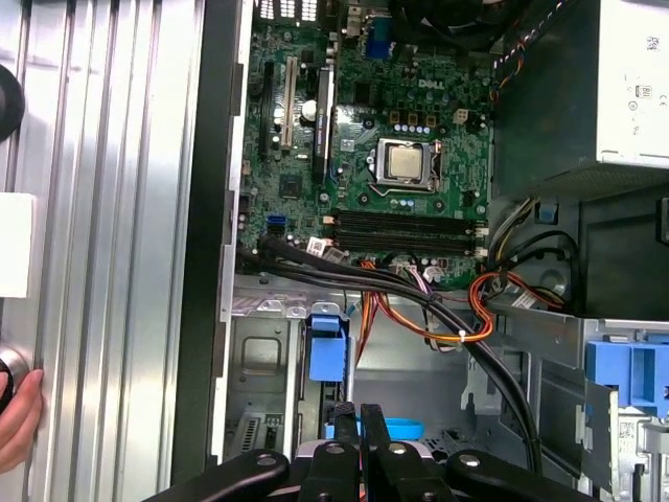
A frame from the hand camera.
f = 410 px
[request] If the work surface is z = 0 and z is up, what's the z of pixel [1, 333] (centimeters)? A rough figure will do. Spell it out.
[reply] zero centimetres
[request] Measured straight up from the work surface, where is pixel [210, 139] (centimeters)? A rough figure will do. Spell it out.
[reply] seventeen centimetres
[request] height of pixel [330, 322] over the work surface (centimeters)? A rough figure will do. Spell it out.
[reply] sixteen centimetres
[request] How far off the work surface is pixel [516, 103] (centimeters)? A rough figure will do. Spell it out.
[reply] five centimetres
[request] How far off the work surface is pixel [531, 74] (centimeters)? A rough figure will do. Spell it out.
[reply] seven centimetres
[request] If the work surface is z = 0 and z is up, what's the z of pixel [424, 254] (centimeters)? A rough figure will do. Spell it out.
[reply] two centimetres
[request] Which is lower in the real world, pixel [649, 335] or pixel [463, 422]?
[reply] pixel [463, 422]
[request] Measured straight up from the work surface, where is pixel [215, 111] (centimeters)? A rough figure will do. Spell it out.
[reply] seventeen centimetres
